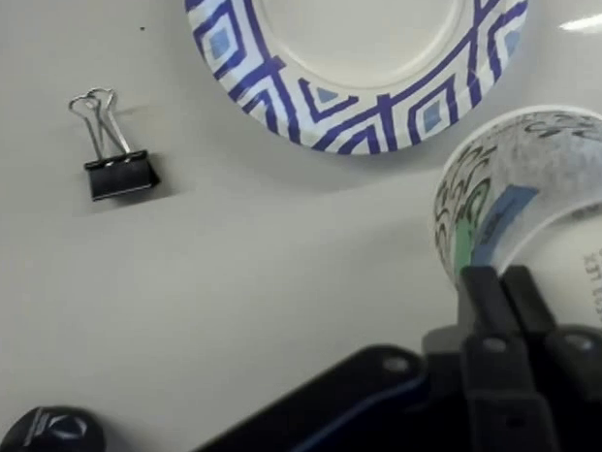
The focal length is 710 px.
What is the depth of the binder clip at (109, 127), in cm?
36.2
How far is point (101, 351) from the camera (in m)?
0.411
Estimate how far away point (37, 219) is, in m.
0.387
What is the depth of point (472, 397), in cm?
10.5
